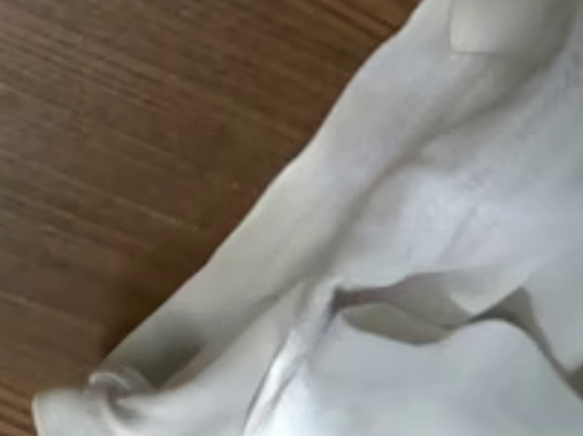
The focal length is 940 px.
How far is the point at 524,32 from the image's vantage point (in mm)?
143

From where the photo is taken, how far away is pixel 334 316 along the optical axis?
0.171 m

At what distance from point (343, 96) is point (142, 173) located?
4.5 centimetres

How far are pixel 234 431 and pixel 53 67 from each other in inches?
3.19

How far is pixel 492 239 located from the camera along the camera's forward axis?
0.158 metres

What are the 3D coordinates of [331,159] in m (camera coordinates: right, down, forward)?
(0.008, -0.012, 0.186)

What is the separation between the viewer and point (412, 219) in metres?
0.158

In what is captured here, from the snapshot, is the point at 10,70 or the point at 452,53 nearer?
the point at 452,53

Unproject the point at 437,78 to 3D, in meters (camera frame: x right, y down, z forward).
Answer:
(0.025, -0.024, 0.163)

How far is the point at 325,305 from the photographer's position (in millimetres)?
171

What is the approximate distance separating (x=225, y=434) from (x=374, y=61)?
0.263 ft

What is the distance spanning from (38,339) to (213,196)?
2.34 inches

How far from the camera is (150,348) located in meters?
0.214

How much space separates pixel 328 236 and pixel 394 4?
46 millimetres

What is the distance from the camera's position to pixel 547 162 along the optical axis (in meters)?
0.147

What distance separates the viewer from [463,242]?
0.159 m

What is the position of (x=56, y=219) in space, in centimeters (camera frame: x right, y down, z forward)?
(-5.1, 0.0, 20.2)

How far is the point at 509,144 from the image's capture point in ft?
0.480

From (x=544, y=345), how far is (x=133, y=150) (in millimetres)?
90

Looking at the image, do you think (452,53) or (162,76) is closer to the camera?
(452,53)
